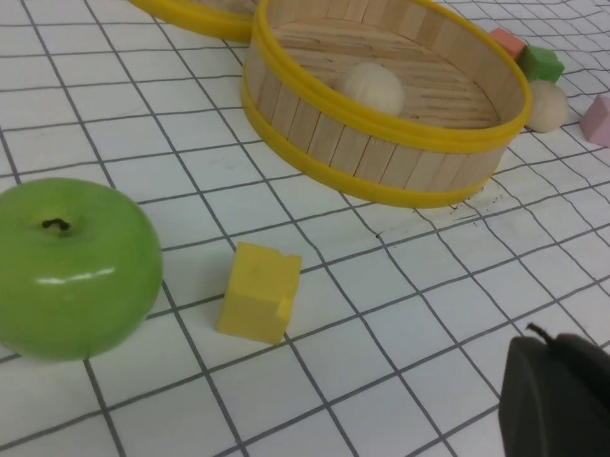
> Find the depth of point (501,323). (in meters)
0.361 m
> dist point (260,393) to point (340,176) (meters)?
0.172 m
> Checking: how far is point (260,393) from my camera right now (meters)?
0.283 m
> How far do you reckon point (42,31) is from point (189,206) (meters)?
0.199 m
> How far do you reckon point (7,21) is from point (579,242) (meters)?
0.465 m
